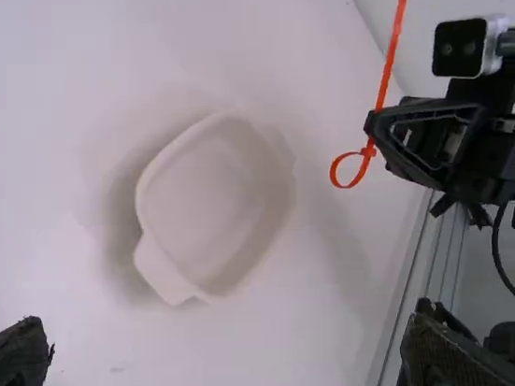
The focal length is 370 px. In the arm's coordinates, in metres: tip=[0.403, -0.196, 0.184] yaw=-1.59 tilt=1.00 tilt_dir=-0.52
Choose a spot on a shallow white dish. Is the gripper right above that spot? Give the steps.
Shallow white dish: pixel (214, 198)
Going straight down, the gripper lands at: (44, 342)
Offset right in the image ≈ 0.144 m
Offset up in the image ≈ 0.143 m
Image right, in the arm's axes = (cos(yaw), sin(yaw)) = (cos(-1.59), sin(-1.59)) = (-0.019, -1.000)
Image up, in the arm's axes = (-sin(yaw), cos(yaw)) = (1.000, -0.019)
Move = offset right * image right + offset up * image up = 0.144 * (-0.019, -1.000) + 0.143 * (1.000, -0.019) = (0.140, -0.147) m
Goal = tip + move = (0.403, -0.196) + (0.140, -0.147) = (0.543, -0.343) m
Distance to move = sqrt(0.140^2 + (-0.147)^2) = 0.203 m
Lined up (within 0.02 m)? 0.203 >= 0.02, so no
